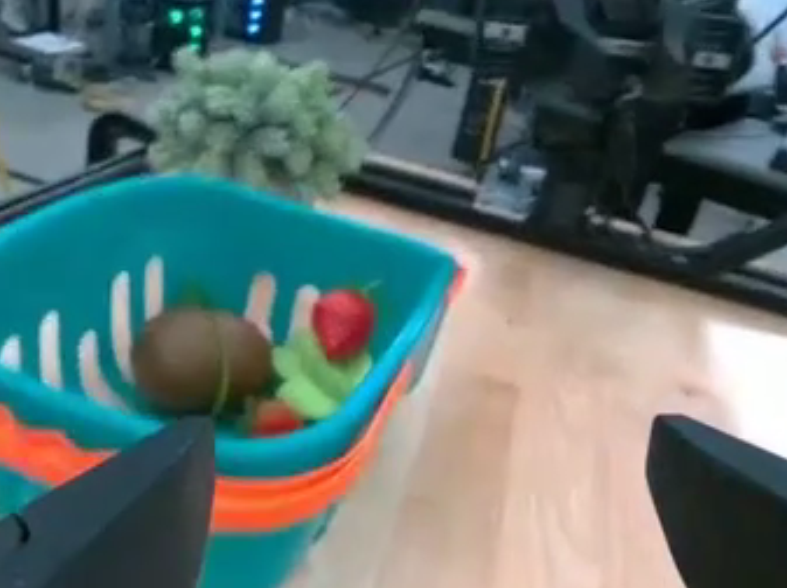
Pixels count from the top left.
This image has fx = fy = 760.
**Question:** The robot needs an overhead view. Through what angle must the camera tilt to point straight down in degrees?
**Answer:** 65

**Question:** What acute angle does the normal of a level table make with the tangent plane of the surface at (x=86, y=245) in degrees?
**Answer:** 8

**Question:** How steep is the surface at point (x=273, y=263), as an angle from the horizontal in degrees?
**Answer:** 83

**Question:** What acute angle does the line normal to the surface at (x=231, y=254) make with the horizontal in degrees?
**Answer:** 12

